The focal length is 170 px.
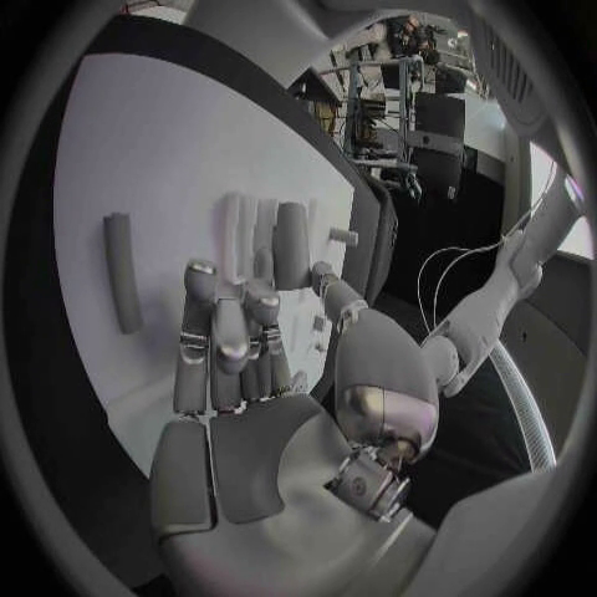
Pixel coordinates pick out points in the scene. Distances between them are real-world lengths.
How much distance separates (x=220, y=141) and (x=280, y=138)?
0.208ft

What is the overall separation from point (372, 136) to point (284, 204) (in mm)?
1221

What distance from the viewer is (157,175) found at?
0.067 metres

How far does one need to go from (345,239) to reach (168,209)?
0.210 meters

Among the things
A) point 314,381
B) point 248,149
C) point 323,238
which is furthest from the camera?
point 314,381

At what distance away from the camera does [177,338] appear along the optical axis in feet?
0.343

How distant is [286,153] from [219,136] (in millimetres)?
73

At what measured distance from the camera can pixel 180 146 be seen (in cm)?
7.2

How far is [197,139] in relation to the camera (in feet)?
0.255

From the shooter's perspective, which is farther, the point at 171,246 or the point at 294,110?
the point at 294,110

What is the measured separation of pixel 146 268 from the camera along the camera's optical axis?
0.252 ft

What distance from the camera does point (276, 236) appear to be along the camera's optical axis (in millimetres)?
143

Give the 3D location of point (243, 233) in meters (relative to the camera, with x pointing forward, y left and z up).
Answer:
(0.129, 0.042, 0.042)

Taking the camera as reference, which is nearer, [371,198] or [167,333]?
[167,333]

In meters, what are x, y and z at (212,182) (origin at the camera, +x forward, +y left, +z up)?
(0.096, 0.056, 0.064)

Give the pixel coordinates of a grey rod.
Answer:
(122, 270)

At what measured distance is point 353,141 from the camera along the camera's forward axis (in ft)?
2.863

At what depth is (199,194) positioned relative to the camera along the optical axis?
92mm
